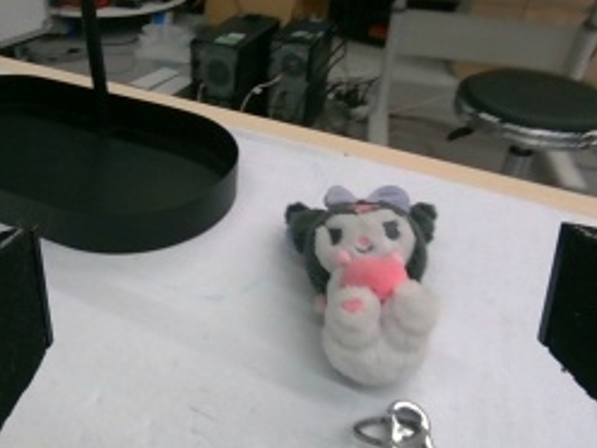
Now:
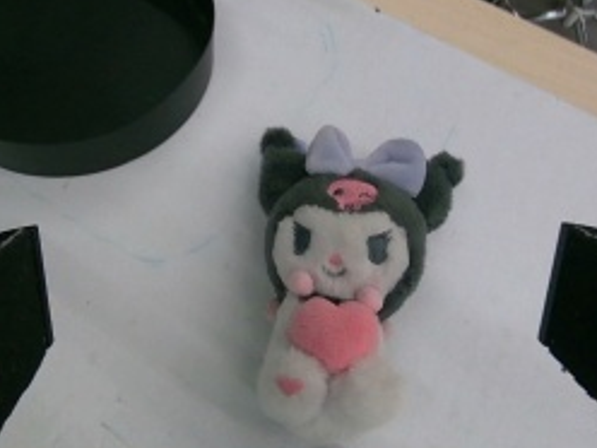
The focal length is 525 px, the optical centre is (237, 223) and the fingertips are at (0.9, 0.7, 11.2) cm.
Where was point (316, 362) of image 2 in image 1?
[368, 289]
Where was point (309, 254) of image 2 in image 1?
[343, 241]
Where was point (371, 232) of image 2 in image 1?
[384, 219]
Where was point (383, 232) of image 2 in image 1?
[392, 220]
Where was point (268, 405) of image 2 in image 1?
[336, 335]
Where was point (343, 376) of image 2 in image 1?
[391, 298]
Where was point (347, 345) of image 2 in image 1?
[389, 276]
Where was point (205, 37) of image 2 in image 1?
[230, 163]
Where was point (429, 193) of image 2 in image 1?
[417, 216]
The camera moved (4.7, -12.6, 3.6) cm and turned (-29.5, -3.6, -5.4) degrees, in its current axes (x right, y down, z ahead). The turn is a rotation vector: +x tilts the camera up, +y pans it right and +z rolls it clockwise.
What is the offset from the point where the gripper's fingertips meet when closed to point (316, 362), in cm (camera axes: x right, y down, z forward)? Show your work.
In image 1: (368, 289)
Lens distortion: small
Corrected for the turn = (368, 289) rotated by (29.5, 3.6, 5.4) degrees = (421, 22)
Parallax in y = 22 - 362 = -340 px
Pixels from centre = 22 - 223 = -201 px
Depth = (focal length * move down - pixels from centre * move ahead) / parallax = (525 * (-12.6) - (-201) * 3.6) / (-340) = (-6615 - (-723.6)) / (-340) = -5891.4 / (-340) = 17.3 cm
Right of the camera = (x - centre x) * depth / focal length = (316 - 237) * 17.3 / 525 = 2.6 cm
Down from the camera = (y - centre y) * depth / focal length = (362 - 223) * 17.3 / 525 = 4.6 cm
From the fingertips = (right, down, depth) - fingertips = (2.6, 4.6, 17.3) - (0.9, 0.7, 11.2) = (1.7, 3.9, 6.1) cm
Is that point where the fingertips would close? no
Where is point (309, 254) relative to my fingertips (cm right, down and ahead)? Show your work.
In image 1: (343, 241)
Lens distortion: small
Corrected for the turn = (343, 241) rotated by (29.5, 3.6, 5.4) degrees = (405, -38)
Parallax in y = -38 - 254 = -292 px
Pixels from centre = -38 - 223 = -261 px
Depth = (focal length * move down - pixels from centre * move ahead) / parallax = (525 * (-12.6) - (-261) * 3.6) / (-292) = (-6615 - (-939.6)) / (-292) = -5675.4 / (-292) = 19.4 cm
Right of the camera = (x - centre x) * depth / focal length = (309 - 237) * 19.4 / 525 = 2.7 cm
Down from the camera = (y - centre y) * depth / focal length = (254 - 223) * 19.4 / 525 = 1.1 cm
From the fingertips = (right, down, depth) - fingertips = (2.7, 1.1, 19.4) - (0.9, 0.7, 11.2) = (1.8, 0.4, 8.2) cm
Is that point where the fingertips would close? no
